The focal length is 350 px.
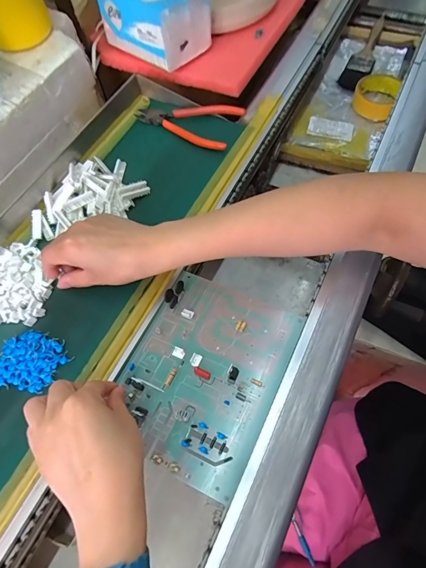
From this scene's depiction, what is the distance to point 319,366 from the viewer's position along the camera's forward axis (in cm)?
32.7

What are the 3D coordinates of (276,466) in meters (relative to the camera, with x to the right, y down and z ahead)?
(0.054, 0.153, 0.287)

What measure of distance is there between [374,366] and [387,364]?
0.030 metres

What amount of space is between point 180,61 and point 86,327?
0.385 metres

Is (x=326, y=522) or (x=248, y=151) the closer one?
(x=326, y=522)

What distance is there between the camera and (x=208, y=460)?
306 mm

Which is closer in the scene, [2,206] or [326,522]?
[326,522]

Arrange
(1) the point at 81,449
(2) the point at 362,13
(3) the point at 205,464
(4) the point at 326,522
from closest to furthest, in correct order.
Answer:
(1) the point at 81,449 → (3) the point at 205,464 → (4) the point at 326,522 → (2) the point at 362,13

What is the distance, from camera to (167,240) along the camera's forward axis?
13.04 inches

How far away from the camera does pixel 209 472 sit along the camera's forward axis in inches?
11.84

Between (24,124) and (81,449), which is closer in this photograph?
(81,449)

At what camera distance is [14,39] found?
0.484 meters

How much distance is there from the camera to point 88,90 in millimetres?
550

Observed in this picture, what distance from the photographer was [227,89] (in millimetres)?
502

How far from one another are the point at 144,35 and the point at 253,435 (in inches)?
20.08

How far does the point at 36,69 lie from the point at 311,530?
0.672 meters

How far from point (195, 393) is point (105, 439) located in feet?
0.351

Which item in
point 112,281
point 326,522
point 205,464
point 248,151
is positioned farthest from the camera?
point 248,151

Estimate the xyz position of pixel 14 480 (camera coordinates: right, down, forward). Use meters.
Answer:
(-0.170, 0.169, 0.302)

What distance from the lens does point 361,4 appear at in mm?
703

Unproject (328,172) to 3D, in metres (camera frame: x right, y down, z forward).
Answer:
(0.191, -0.182, 0.579)

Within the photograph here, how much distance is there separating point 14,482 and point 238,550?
0.641ft

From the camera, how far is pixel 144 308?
0.374 meters
